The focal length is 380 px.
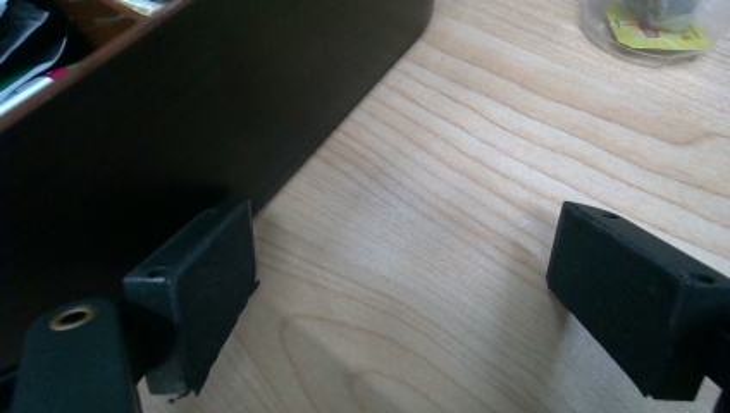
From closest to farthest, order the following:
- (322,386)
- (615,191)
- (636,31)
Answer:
1. (322,386)
2. (615,191)
3. (636,31)

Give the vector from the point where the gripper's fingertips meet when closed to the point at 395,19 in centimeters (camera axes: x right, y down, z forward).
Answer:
(0.1, -6.7, 0.8)

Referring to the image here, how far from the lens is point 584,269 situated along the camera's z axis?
0.08 meters

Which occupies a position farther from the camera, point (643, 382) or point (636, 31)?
point (636, 31)

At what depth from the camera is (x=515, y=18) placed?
151 mm

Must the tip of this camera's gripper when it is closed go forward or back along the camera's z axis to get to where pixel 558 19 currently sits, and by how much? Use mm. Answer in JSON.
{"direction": "forward", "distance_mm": 38}

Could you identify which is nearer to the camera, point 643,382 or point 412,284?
point 643,382

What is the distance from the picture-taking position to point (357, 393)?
0.288ft

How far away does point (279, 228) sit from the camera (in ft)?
0.35

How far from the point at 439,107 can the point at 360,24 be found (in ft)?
0.13

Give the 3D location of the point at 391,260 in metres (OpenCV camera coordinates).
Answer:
(0.007, 0.015, 0.103)

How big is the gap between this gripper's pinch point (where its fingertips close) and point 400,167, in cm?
1.9

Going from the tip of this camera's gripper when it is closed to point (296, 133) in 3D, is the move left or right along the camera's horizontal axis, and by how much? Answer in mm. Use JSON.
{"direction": "left", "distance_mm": 27}

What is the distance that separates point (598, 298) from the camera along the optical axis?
0.07 meters

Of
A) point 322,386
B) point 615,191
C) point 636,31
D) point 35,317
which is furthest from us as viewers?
point 636,31

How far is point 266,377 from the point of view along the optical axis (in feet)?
0.29

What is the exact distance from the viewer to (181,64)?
62 mm

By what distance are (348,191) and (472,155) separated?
0.04 m

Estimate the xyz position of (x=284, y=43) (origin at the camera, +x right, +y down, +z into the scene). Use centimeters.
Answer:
(-1.7, -3.6, 8.2)

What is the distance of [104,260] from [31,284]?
0.01 meters

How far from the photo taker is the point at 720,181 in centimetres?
11.4

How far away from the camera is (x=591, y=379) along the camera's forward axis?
0.290 ft

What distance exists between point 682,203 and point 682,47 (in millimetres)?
66

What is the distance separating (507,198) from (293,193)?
64mm

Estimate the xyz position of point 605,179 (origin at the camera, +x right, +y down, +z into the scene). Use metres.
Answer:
(0.074, -0.008, 0.114)

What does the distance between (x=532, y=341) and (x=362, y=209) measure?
0.186ft

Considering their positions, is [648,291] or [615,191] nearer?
[648,291]
